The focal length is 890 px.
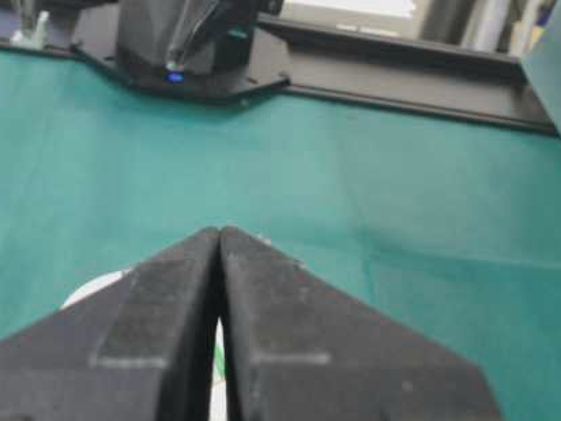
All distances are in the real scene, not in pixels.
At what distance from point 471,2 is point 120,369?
3.412m

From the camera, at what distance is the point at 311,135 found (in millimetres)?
784

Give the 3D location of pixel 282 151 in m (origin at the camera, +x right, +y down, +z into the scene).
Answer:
(0.002, -0.049, 0.744)

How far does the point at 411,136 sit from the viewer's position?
82.7cm

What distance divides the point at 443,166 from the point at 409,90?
16.2 cm

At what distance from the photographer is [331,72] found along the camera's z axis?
0.921 metres

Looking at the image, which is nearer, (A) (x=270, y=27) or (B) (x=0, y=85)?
(B) (x=0, y=85)

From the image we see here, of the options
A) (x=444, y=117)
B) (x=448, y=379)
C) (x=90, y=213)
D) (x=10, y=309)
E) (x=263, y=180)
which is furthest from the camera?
(x=444, y=117)

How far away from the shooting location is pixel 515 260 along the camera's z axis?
67.7cm

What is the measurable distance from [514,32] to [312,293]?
11.943ft

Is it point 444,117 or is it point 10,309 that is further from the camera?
point 444,117

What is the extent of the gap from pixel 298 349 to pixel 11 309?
1.472ft

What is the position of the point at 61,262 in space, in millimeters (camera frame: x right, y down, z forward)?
(-138, 33, 552)

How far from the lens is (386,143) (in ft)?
2.627

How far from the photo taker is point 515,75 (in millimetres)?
1031

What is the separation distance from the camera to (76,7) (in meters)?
0.926

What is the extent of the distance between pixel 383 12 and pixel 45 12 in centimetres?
61.7

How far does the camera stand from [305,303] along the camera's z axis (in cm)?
10.3

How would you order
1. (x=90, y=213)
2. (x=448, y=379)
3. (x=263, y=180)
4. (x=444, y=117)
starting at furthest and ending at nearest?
(x=444, y=117)
(x=263, y=180)
(x=90, y=213)
(x=448, y=379)

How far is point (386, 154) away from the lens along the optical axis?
2.565ft

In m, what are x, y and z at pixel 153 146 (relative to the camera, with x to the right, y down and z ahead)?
(-0.102, -0.051, 0.705)

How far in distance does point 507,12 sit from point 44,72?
3.129m
